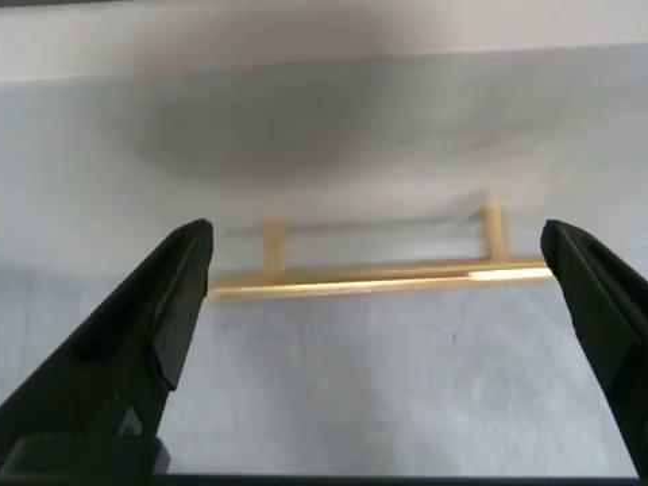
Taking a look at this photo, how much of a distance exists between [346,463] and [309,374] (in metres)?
0.128

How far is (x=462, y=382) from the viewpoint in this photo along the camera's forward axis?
590 mm

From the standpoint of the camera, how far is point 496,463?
580 millimetres

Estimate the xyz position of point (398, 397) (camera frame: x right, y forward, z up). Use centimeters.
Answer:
(10.2, 59.4, -21.1)

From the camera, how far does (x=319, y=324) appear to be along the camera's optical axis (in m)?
0.611

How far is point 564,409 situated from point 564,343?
0.092 m

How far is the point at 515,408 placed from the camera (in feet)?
1.929

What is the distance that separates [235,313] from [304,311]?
97 millimetres

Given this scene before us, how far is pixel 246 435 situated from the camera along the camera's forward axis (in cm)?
59.8

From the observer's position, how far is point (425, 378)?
59.3 centimetres

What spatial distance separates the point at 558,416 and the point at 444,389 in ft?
0.536

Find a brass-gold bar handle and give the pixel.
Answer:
(377, 280)

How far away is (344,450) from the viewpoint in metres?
0.593

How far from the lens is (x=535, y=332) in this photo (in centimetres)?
58.6

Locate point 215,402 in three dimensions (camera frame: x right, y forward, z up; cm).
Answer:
(-14.8, 60.7, -21.8)
